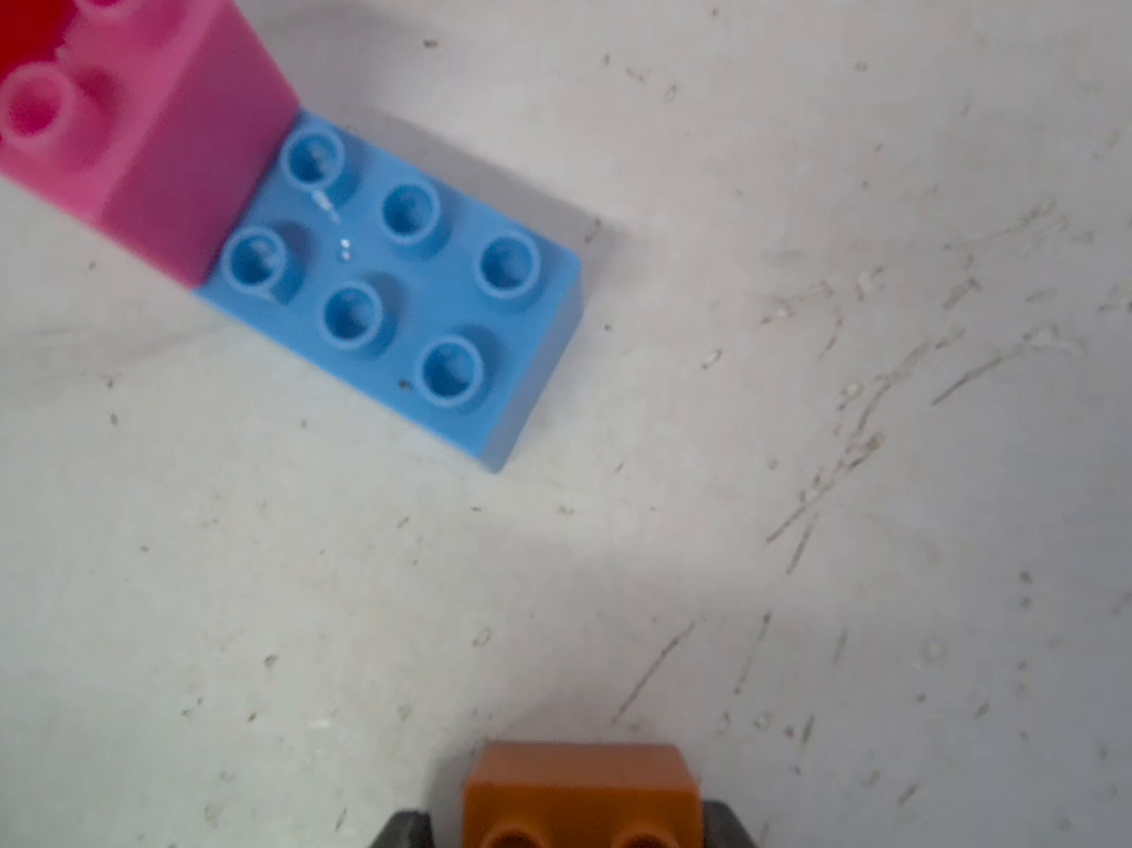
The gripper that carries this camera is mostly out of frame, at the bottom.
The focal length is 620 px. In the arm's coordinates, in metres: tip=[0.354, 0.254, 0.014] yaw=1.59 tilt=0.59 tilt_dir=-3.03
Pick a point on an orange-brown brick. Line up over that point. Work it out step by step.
Orange-brown brick: at (579, 782)
Going straight down, the gripper lands at: (558, 843)
Error right in the image ≈ 0.003 m
Error up in the image ≈ 0.013 m
Image right, in the arm's axes = (cos(yaw), sin(yaw)) = (cos(1.59), sin(1.59)) = (-0.019, 1.000)
Image up, in the arm's axes = (-sin(yaw), cos(yaw)) = (-1.000, -0.019)
Move = error right × image right + error up × image up = 0.003 × (-0.019, 1.000) + 0.013 × (-1.000, -0.019) = (-0.013, 0.003) m
Target = tip + move = (0.354, 0.254) + (-0.013, 0.003) = (0.341, 0.257) m
Distance to move = √((-0.013)² + 0.003²) = 0.013 m
Lined up already (within 0.02 m)? 0.013 < 0.02, so yes
